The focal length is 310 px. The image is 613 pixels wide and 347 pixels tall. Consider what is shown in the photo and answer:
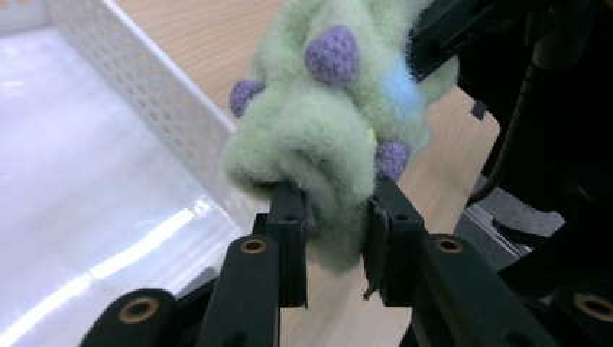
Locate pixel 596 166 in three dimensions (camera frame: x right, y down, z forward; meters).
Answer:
(0.345, -0.008, 0.371)

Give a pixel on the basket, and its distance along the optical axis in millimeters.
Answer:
[146, 87], 224 millimeters

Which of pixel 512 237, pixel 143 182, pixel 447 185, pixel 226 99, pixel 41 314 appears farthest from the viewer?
pixel 512 237

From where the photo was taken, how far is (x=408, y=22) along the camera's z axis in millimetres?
115

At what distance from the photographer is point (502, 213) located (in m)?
1.43

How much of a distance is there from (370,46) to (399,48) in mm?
20

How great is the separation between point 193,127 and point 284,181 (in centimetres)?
14.4

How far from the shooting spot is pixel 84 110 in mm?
250

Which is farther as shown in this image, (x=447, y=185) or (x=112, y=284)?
(x=447, y=185)

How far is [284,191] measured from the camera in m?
0.09

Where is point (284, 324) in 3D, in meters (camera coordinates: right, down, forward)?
(-0.016, 0.107, 0.223)

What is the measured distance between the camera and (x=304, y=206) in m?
0.09

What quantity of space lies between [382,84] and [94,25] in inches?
9.45

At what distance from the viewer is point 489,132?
452mm

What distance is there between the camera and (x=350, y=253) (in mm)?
95

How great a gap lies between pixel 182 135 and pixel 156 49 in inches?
2.30

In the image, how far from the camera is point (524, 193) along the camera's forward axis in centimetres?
119.2

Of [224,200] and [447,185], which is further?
[447,185]
